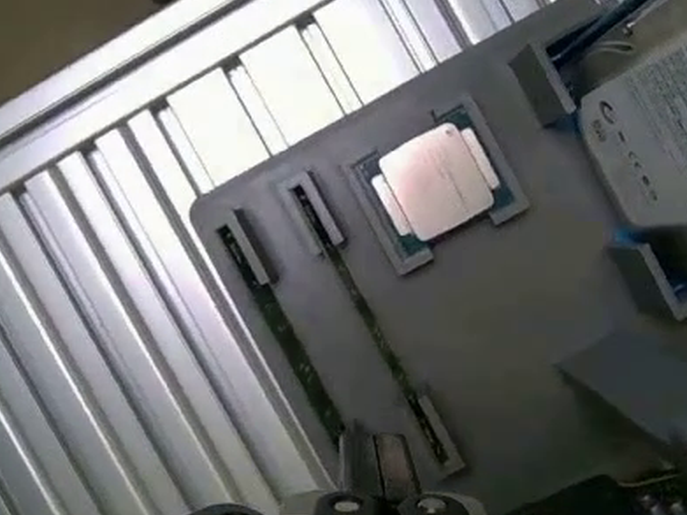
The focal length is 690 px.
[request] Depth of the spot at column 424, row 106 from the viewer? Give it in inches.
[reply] Approximately 12.4 in.
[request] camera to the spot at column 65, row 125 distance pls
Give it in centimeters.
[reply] 32.8 cm, roughly.
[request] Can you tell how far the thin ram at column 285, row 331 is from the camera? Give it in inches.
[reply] Somewhere near 12.5 in.
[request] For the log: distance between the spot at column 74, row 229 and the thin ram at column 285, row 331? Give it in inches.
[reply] Around 4.5 in.
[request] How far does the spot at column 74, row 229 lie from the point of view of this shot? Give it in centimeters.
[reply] It's about 33.0 cm away.
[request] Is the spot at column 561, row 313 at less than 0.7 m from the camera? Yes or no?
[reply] yes
